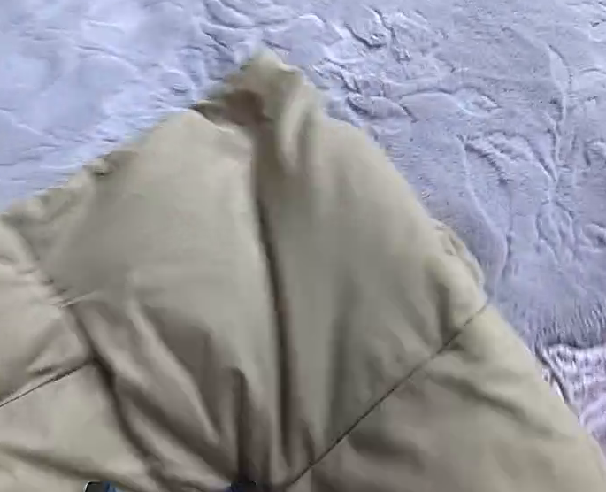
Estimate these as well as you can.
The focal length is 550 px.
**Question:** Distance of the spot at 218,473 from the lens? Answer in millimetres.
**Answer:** 107

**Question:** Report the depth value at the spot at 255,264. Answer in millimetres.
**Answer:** 123

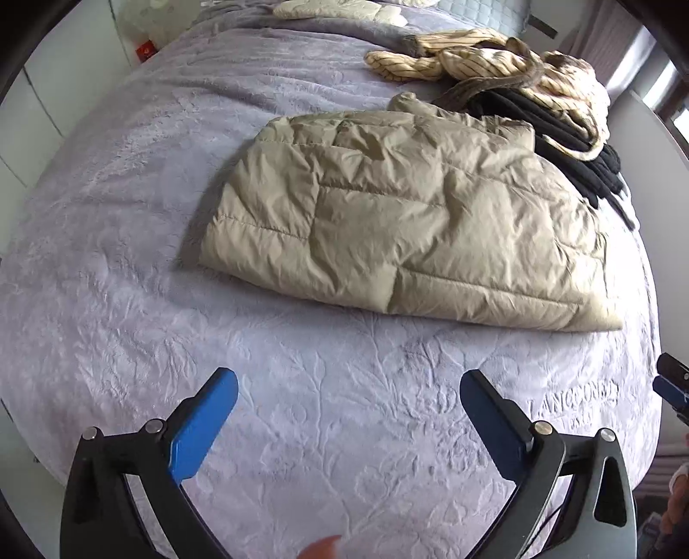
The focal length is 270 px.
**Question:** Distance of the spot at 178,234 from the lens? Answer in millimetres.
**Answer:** 288

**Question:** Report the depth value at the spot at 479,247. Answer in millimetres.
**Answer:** 216

